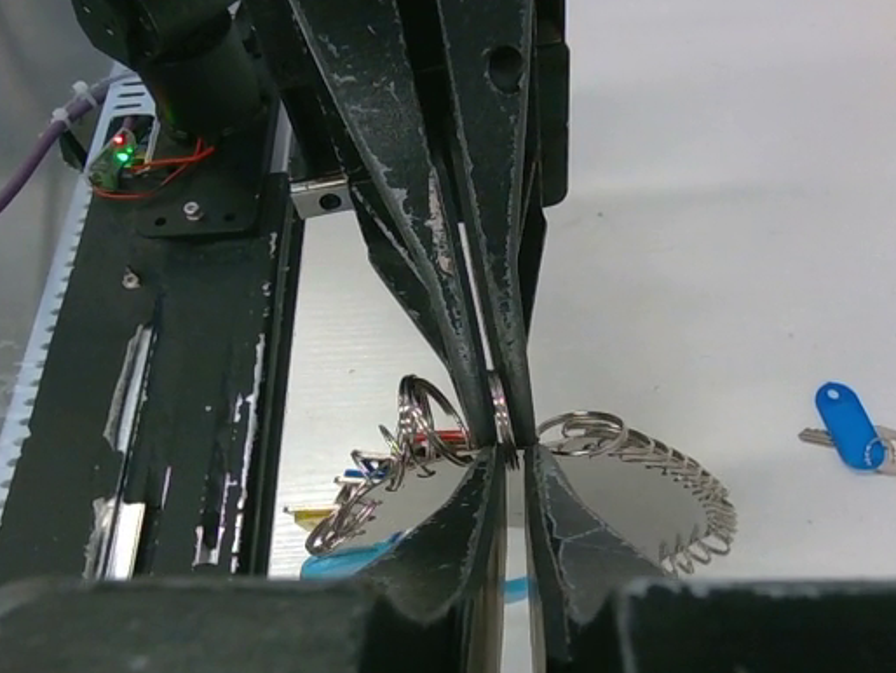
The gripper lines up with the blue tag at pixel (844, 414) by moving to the right.
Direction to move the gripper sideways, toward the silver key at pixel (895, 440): right.
